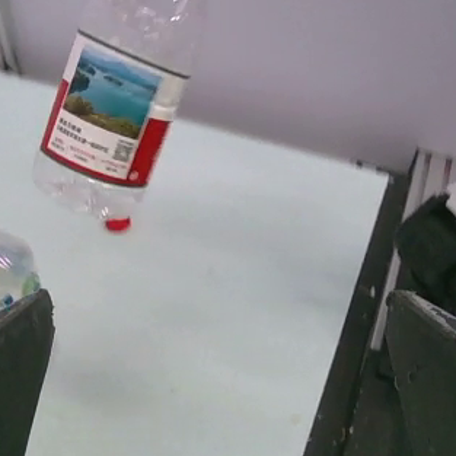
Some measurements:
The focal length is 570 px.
Input: what sideways direction should the large bottle at 127,70 move in to be centred in the image horizontally?
a) left
b) right
Output: b)
Input: Is the label at 114,107 less than 4 cm in width?
a) Yes
b) No
Output: b)
Input: How far should the large bottle at 127,70 move left/right, up/down and forward/back, in the camera's frame, to reach where the label at 114,107 is?
Output: left: 0.8 cm, down: 1.7 cm, forward: 0.6 cm
